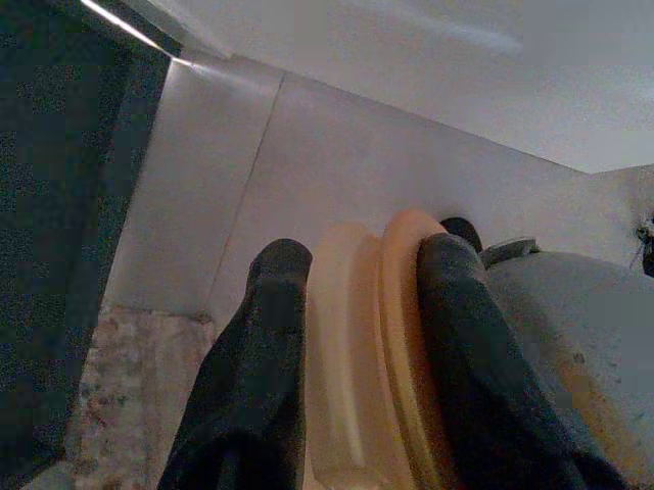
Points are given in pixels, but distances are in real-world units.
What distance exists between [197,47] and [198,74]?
0.039 metres

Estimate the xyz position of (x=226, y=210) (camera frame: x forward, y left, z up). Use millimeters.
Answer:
(674, 170, 52)

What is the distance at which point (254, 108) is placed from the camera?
651mm

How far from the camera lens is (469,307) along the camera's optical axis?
0.219ft

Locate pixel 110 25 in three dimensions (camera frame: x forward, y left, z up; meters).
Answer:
(0.536, 0.285, 0.282)

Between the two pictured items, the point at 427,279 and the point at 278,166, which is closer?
the point at 427,279

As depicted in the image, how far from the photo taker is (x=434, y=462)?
0.062m

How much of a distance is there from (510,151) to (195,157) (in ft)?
1.581

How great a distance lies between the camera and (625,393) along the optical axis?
0.087 metres

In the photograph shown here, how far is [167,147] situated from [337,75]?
313 millimetres

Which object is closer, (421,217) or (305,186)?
(421,217)

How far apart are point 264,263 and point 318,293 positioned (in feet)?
0.045

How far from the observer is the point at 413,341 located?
72mm

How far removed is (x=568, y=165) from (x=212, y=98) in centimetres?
53.8

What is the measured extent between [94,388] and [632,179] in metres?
0.924

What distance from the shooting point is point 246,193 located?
66.7 centimetres

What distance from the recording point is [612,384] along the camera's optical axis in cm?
8.9

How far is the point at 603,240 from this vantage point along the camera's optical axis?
591 millimetres

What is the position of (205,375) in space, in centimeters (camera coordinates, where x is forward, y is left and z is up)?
(6.3, 1.9, -2.0)

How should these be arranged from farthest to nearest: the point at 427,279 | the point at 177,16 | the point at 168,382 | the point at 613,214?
1. the point at 168,382
2. the point at 613,214
3. the point at 177,16
4. the point at 427,279

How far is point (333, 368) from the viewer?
0.222 ft

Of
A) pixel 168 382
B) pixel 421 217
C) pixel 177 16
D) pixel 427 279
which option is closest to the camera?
pixel 427 279
